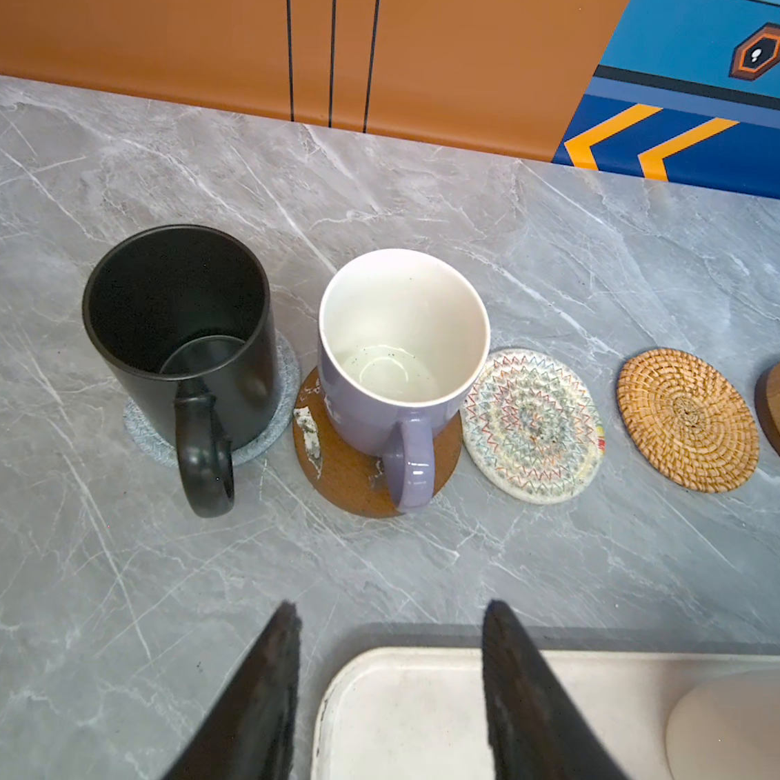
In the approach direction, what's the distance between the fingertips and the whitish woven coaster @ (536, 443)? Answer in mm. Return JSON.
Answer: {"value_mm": 195}
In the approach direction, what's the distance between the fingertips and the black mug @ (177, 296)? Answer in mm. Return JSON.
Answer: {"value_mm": 194}
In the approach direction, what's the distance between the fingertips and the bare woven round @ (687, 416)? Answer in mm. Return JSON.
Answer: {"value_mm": 226}
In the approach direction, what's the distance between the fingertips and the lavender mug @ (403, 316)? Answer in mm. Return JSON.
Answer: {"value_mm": 207}
